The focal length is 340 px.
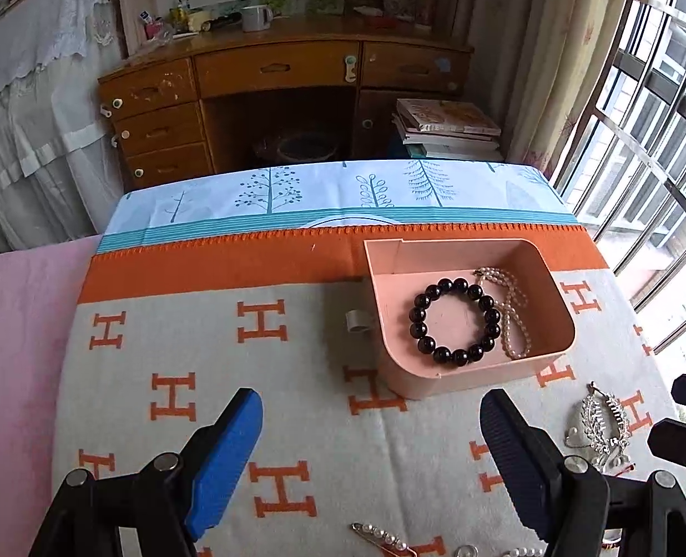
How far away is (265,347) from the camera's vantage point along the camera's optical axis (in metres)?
0.285

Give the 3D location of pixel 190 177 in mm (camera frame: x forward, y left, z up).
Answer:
(1117, 557, 371)

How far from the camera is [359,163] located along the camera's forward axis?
1.507 feet

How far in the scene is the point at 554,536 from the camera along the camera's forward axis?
0.148ft

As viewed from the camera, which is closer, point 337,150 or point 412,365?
point 412,365

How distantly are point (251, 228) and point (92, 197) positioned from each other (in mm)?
1034

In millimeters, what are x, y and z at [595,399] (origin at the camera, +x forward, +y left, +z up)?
(246, -241, -113)

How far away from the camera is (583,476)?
0.056m

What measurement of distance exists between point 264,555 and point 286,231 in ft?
1.020

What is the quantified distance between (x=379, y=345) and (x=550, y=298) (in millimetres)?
173

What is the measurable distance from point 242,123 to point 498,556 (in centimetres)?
142.2

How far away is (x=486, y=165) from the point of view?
47.7 centimetres

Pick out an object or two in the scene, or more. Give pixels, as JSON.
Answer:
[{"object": "wooden desk", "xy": [279, 90]}]

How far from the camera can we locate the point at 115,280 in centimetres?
32.8

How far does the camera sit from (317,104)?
3.943 feet

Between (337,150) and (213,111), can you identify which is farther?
(337,150)

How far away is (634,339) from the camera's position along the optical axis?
0.935 feet

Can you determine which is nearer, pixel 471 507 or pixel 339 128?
pixel 471 507
